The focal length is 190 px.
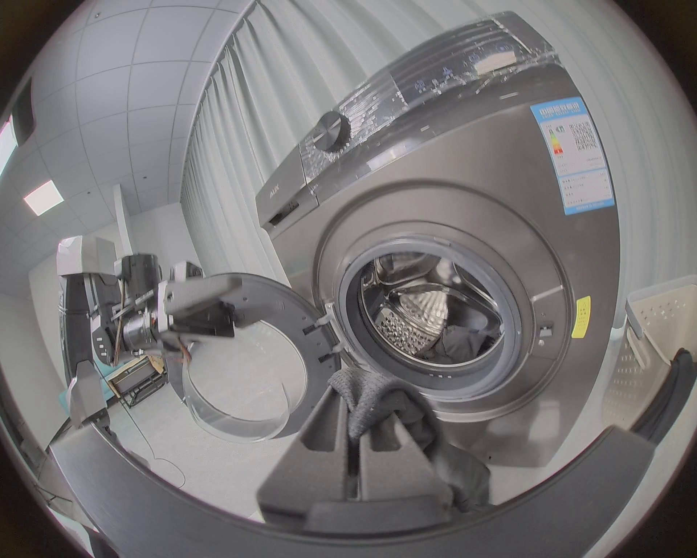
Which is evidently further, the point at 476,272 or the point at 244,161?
the point at 244,161

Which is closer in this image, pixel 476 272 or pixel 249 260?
pixel 476 272

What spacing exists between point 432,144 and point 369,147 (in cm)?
7.8

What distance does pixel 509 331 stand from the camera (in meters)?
0.20

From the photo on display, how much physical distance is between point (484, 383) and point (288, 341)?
37.9 cm

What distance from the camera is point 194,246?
3.23 metres

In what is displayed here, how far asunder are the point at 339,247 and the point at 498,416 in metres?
0.43

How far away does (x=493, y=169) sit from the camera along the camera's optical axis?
0.14 m

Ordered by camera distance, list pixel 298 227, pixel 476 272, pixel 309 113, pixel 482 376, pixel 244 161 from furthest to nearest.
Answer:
pixel 244 161
pixel 309 113
pixel 298 227
pixel 482 376
pixel 476 272

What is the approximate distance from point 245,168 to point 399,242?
150.3 centimetres

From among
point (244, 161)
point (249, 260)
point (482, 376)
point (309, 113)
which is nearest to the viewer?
point (482, 376)

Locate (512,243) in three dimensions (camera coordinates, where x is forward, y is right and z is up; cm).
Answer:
(16.5, 17.8, 3.8)

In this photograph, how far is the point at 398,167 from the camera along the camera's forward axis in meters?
0.20

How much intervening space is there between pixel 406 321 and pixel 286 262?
43.5 centimetres

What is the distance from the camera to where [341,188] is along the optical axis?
0.26 metres

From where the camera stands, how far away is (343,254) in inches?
13.05

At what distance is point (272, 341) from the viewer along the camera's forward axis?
37.7 cm

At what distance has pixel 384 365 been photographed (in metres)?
0.40

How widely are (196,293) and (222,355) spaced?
1.068 ft

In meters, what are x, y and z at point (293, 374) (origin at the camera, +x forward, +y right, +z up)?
(0.394, -0.127, -0.220)

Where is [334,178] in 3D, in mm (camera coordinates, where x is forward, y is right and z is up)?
(258, -21, 149)

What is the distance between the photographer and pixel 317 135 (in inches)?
9.15

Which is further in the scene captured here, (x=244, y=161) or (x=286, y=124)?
(x=244, y=161)
